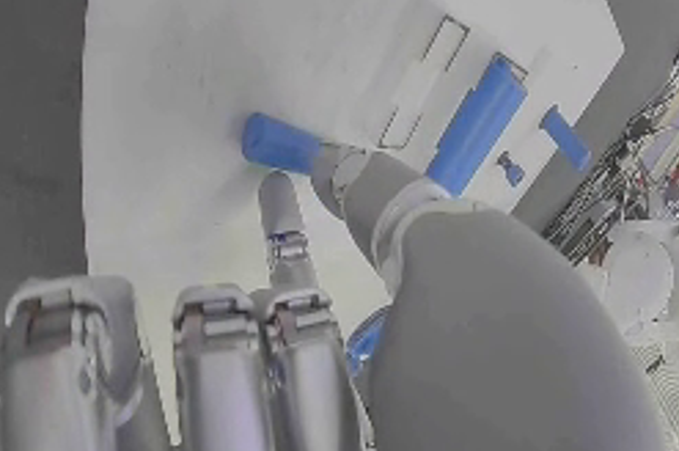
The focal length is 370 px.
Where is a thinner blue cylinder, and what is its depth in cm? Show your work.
Pixel: (482, 119)
Edges: (458, 112), (499, 140)
Apparent span = √((499 - 458)² + (140 - 112)²) = 50 px
Physical span ≈ 2.4 cm
Depth = focal length × physical span / apparent span = 370 × 2.4 / 50 = 17.8 cm
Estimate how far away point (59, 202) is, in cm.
9.6
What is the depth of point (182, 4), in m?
0.086
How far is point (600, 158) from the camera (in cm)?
55.6
